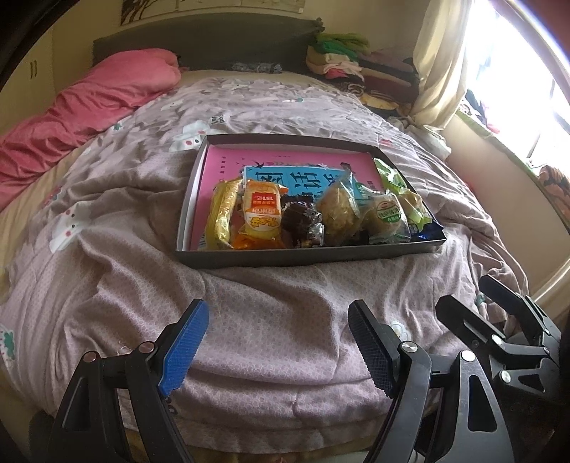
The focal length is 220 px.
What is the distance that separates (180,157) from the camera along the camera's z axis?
0.280 meters

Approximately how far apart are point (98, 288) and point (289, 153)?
32.2 centimetres

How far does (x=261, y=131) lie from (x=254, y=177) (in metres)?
0.186

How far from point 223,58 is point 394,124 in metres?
1.491

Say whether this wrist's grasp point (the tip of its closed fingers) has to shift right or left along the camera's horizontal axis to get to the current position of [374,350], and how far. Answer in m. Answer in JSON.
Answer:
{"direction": "right", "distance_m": 0.038}

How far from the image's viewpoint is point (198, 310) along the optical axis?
0.099 meters

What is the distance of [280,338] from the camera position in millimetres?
163

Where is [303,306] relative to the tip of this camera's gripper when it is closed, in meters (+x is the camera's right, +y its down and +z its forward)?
(0.019, 0.016, 0.044)

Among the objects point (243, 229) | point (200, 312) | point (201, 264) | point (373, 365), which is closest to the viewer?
point (373, 365)

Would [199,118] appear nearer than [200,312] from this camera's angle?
No

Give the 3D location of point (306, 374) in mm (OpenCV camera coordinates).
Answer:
(19, 95, 139)

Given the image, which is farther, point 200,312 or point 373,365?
point 200,312

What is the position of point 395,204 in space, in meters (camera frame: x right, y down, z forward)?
(0.114, -0.039, 0.195)

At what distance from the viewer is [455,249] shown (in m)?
0.248

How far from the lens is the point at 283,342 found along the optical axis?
161 mm

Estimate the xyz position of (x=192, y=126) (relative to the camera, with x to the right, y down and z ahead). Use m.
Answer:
(-0.178, -0.236, 0.372)

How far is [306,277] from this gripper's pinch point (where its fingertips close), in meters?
0.063

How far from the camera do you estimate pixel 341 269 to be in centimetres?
20.1

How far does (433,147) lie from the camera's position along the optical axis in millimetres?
1090

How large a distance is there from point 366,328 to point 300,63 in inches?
84.35

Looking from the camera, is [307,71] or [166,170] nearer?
[166,170]

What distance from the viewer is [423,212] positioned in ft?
0.688

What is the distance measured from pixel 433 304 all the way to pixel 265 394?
202 millimetres

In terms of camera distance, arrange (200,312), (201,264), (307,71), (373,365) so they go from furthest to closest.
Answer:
(307,71) > (201,264) > (200,312) > (373,365)

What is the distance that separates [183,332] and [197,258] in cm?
9.9

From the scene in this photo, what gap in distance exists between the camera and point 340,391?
132 mm

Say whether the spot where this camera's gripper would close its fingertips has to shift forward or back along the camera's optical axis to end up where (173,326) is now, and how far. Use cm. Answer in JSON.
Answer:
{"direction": "back", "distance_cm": 4.7}
